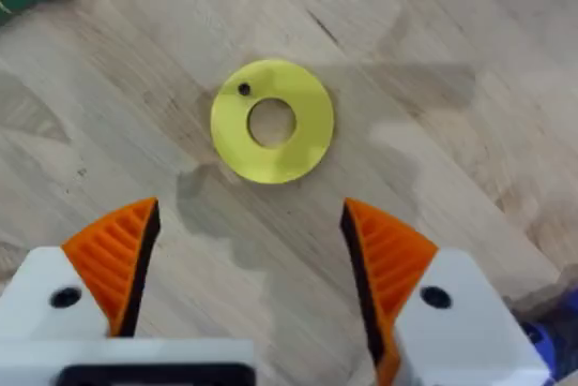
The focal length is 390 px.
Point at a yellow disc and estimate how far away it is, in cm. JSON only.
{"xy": [272, 120], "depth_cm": 29.5}
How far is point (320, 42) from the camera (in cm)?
28.1
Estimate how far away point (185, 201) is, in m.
0.320
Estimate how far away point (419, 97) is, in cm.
28.5
